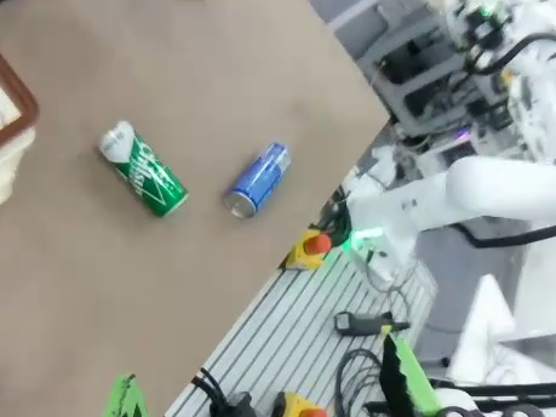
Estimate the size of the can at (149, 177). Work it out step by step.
True span ≈ 13.0 cm
Edges: (109, 131), (175, 207)
Span in pixels = √((175 − 109)² + (207 − 131)²) = 101 px
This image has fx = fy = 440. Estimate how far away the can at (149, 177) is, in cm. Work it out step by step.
Depth = focal length × true span ÷ span in pixels = 440 × 13.0 ÷ 101 = 56.6 cm
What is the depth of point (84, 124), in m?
0.56
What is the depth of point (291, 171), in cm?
75.4
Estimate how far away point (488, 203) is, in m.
0.70
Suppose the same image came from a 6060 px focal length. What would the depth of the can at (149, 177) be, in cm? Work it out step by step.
Depth = focal length × true span ÷ span in pixels = 6060 × 13.0 ÷ 101 = 780.0 cm
